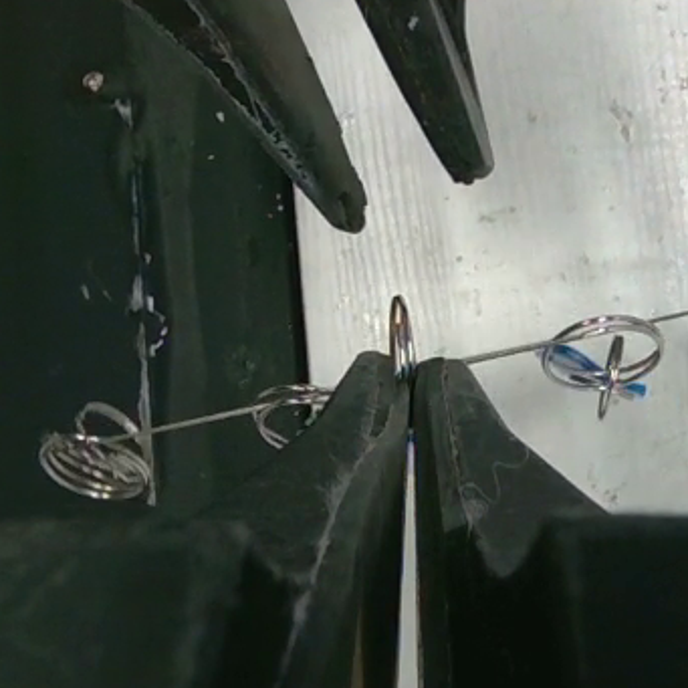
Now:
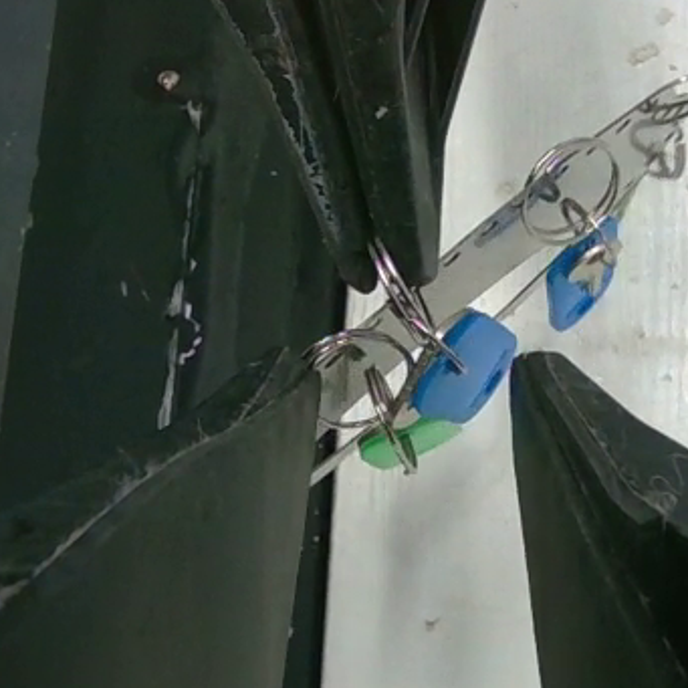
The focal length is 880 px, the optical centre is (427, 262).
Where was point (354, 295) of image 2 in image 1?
[305, 264]
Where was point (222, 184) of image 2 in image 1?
[163, 176]
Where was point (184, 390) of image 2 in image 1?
[159, 380]
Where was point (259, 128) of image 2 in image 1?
[189, 115]
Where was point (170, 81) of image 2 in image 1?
[96, 83]
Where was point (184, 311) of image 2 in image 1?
[147, 304]
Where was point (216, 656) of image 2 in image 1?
on the gripper
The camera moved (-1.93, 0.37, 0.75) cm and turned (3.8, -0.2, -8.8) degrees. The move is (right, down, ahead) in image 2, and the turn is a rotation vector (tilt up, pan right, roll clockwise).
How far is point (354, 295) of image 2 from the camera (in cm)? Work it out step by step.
Same point in image 1: (305, 264)
Lens distortion: small
Without the rotation = (305, 264) rotated by (-3.8, 0.2, 8.8) degrees = (305, 304)
Disparity in x = 305 - 354 = -49 px
Pixels from centre = 305 - 427 = -122 px
Depth = (focal length · move right - pixels from centre · move ahead) / disparity = (880 · (-1.93) - (-122) · 0.75) / (-49) = (-1698.4 - (-91.5)) / (-49) = -1606.9 / (-49) = 32.8 cm
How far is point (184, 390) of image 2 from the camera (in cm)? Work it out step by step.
Same point in image 1: (159, 380)
Lens distortion: small
Without the rotation = (159, 380) rotated by (-3.8, 0.2, 8.8) degrees = (140, 397)
Disparity in x = 140 - 184 = -44 px
Pixels from centre = 140 - 427 = -287 px
Depth = (focal length · move right - pixels from centre · move ahead) / disparity = (880 · (-1.93) - (-287) · 0.75) / (-44) = (-1698.4 - (-215.25)) / (-44) = -1483.15 / (-44) = 33.7 cm
